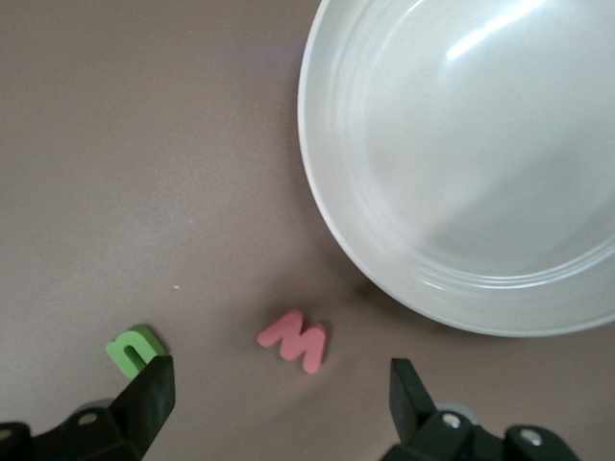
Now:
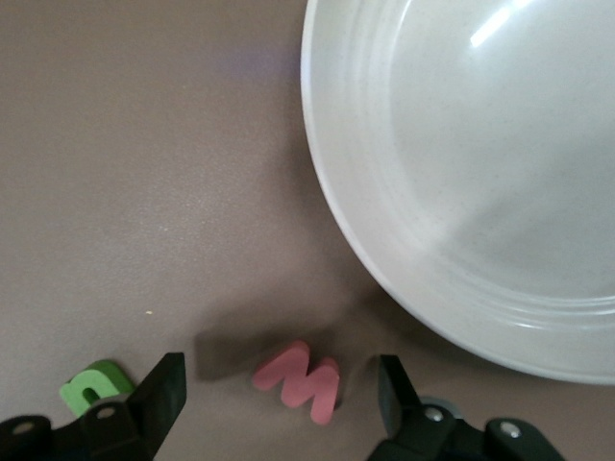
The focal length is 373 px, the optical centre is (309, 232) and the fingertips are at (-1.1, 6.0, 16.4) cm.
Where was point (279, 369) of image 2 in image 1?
[278, 330]
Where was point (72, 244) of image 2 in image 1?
[115, 232]
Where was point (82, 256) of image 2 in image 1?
[123, 242]
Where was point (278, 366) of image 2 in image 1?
[278, 328]
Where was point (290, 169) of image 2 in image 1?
[288, 175]
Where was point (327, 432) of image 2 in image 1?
[315, 379]
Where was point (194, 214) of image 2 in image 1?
[213, 210]
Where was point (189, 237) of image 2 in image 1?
[209, 228]
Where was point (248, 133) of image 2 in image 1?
[256, 147]
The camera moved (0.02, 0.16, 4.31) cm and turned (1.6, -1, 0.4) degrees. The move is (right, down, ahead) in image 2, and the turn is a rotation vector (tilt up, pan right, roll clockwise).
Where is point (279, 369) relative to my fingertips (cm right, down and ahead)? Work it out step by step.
Same point in image 1: (278, 330)
Lens distortion: small
Corrected for the turn = (278, 330) rotated by (-1.6, 1, -0.4) degrees = (285, 341)
Shift in y = 341 - 369 = -28 px
Pixels from centre = 341 - 232 = 109 px
Depth = (focal length · move down - pixels from centre · move ahead) / shift = (373 · 0.16 - 109 · 4.31) / (-28) = (59.68 - 469.79) / (-28) = -410.11 / (-28) = 14.6 cm
Right of the camera = (x - centre x) · depth / focal length = (279 - 309) · 14.6 / 373 = -1.2 cm
Down from the camera = (y - centre y) · depth / focal length = (369 - 232) · 14.6 / 373 = 5.4 cm
From the fingertips = (right, down, depth) - fingertips = (-1.2, 5.4, 14.6) - (-1.1, 6.0, 16.4) = (-0.1, -0.6, -1.8) cm
Between the fingers? yes
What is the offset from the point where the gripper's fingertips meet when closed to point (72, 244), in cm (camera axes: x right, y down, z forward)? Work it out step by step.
Same point in image 1: (115, 232)
Lens distortion: small
Corrected for the turn = (115, 232) rotated by (-1.6, 1, -0.4) degrees = (123, 244)
Shift in x = 123 - 72 = 51 px
Pixels from centre = 123 - 309 = -186 px
Depth = (focal length · move right - pixels from centre · move ahead) / shift = (373 · 0.02 - (-186) · 4.31) / 51 = (7.46 - (-801.66)) / 51 = 809.12 / 51 = 15.9 cm
Right of the camera = (x - centre x) · depth / focal length = (72 - 309) · 15.9 / 373 = -10.1 cm
Down from the camera = (y - centre y) · depth / focal length = (244 - 232) · 15.9 / 373 = 0.5 cm
From the fingertips = (right, down, depth) - fingertips = (-10.1, 0.5, 15.9) - (-1.1, 6.0, 16.4) = (-9.0, -5.5, -0.5) cm
Between the fingers? no
